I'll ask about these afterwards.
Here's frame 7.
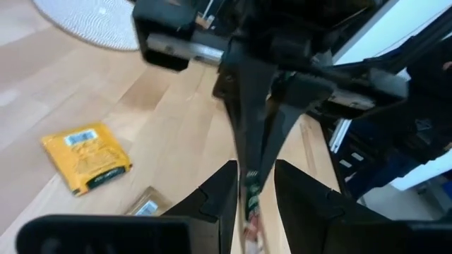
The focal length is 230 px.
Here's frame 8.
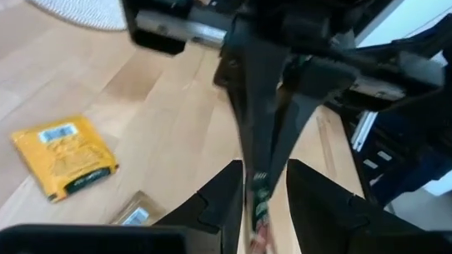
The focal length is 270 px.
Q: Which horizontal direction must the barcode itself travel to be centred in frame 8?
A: right
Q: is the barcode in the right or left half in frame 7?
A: left
